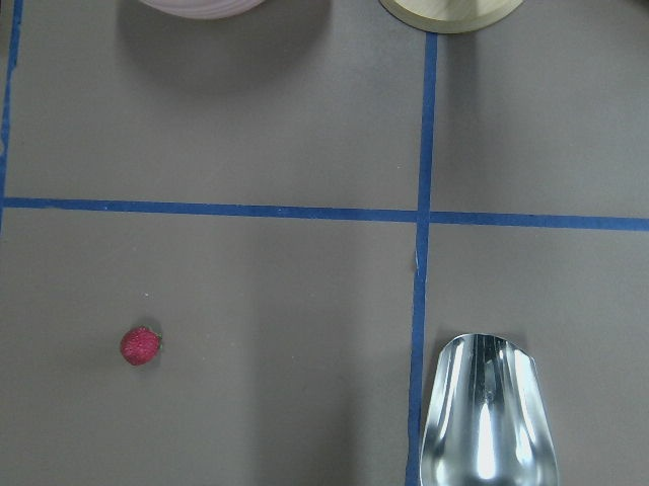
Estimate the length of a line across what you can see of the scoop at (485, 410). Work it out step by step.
Real span ~ 8.6 cm
Opposite edges: (428, 410), (544, 410)
Span in the image = 544 - 428 = 116 px
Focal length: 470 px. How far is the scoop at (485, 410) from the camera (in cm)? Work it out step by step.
Depth = focal length * real span / span in the image = 470 * 8.6 / 116 = 34.8 cm
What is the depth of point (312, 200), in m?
0.406
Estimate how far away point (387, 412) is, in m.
0.387
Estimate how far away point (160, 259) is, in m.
0.422
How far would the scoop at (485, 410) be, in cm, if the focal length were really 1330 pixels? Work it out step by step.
Depth = focal length * real span / span in the image = 1330 * 8.6 / 116 = 98.6 cm
